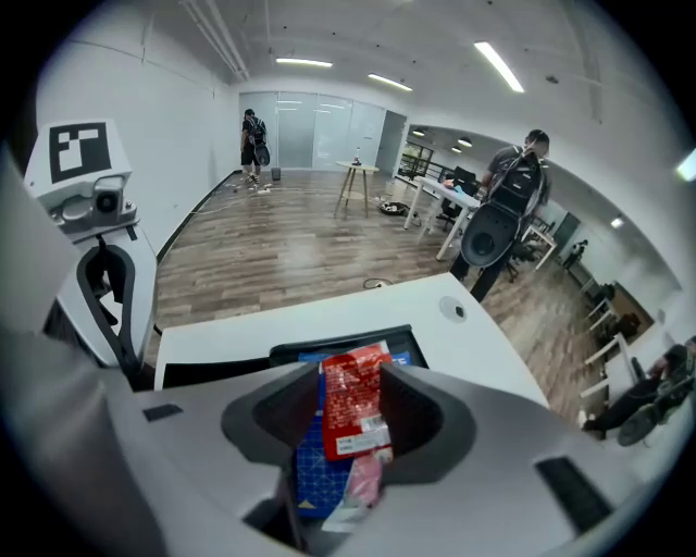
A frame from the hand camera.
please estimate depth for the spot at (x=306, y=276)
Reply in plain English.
Measured from the camera, the spot at (x=306, y=276) is 134.3 cm away.
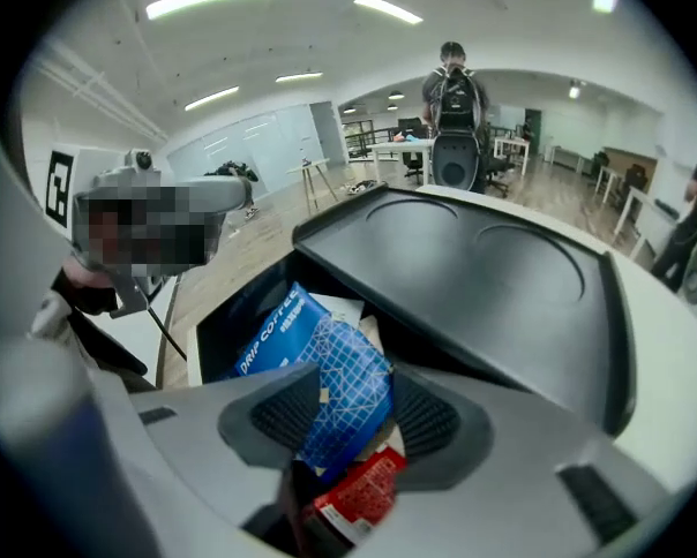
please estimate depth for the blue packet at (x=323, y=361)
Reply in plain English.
Measured from the camera, the blue packet at (x=323, y=361) is 11.9 cm away.
